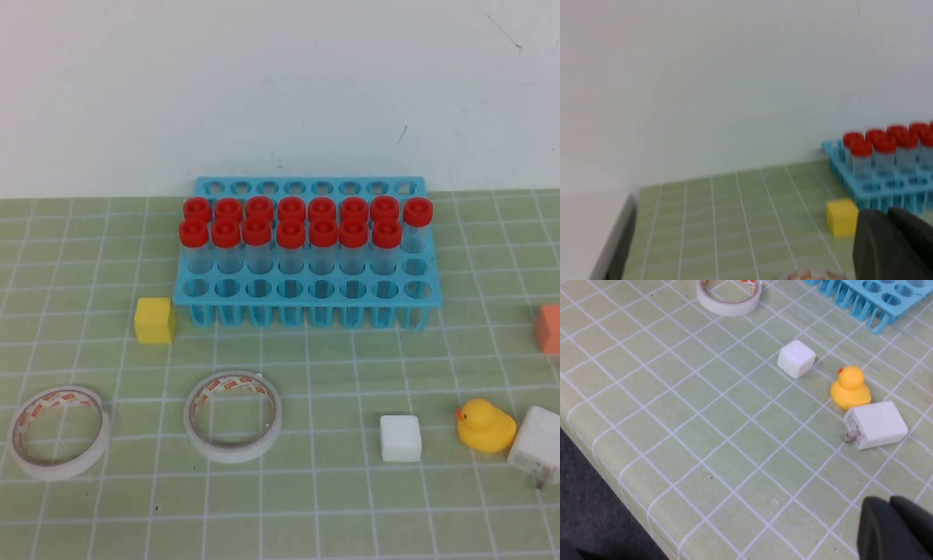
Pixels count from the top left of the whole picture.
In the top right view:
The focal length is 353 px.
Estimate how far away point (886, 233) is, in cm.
9.5
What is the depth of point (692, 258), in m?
0.516
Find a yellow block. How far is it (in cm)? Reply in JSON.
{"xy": [842, 217], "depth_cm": 51.0}
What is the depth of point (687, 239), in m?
0.561
